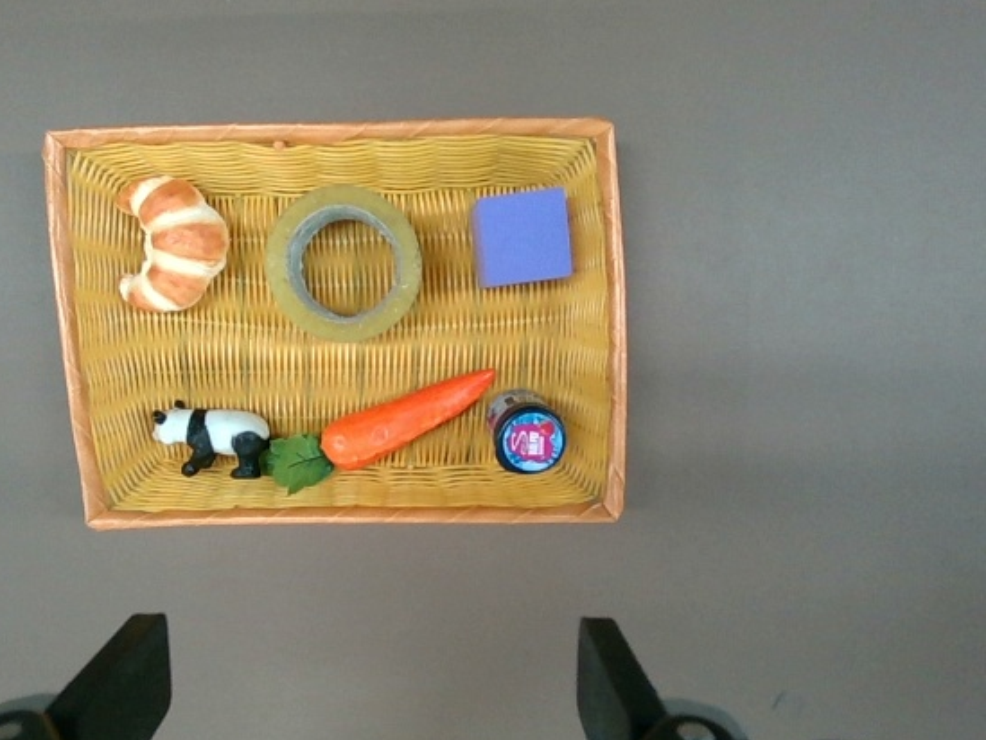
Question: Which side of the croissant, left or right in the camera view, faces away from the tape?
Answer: left

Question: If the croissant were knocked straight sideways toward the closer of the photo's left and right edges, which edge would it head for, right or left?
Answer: left

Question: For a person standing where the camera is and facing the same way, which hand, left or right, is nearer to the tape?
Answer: left

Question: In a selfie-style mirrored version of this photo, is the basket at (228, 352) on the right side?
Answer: yes

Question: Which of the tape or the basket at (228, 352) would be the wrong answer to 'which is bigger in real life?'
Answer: the tape

